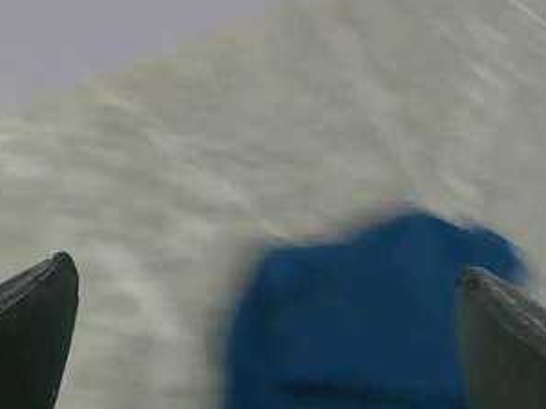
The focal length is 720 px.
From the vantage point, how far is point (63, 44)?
1.959ft

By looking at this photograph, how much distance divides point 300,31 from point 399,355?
35.5cm

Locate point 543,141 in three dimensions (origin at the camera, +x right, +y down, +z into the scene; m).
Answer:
(0.243, -0.057, 0.634)

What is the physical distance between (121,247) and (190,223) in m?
0.056

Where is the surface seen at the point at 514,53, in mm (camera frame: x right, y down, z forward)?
(239, -149, 699)

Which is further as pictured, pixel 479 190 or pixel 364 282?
pixel 479 190

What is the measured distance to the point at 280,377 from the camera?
474 mm

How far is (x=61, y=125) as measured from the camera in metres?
0.606

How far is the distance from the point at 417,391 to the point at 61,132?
0.358 meters

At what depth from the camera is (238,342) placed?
499 mm

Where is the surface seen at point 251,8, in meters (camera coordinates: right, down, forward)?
(-0.021, -0.189, 0.684)

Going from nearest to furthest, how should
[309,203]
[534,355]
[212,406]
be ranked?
[534,355], [212,406], [309,203]

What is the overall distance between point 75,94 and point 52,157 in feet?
0.239

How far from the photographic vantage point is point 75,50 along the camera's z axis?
60.8cm

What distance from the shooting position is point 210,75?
0.651 m

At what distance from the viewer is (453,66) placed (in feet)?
2.237

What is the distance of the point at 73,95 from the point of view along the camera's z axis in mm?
626

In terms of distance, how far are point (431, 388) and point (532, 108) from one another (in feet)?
1.084

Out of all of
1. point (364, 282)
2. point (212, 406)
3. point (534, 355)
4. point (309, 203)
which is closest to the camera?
point (534, 355)

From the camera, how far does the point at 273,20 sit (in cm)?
70.0

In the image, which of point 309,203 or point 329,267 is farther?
point 309,203

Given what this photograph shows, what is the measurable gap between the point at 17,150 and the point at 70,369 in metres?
0.200
